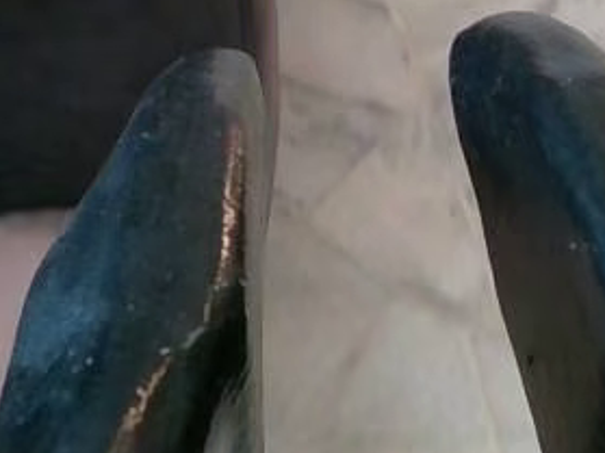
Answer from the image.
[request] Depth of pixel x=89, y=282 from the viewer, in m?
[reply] Around 0.061 meters
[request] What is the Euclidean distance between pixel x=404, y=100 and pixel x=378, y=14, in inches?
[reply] Around 4.0 inches
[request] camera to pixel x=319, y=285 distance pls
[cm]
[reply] Around 67.0 centimeters
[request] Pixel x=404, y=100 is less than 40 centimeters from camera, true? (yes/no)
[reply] No
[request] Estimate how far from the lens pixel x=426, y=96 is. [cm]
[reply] Around 74.4 centimeters
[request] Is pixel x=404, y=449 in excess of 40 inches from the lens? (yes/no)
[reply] No
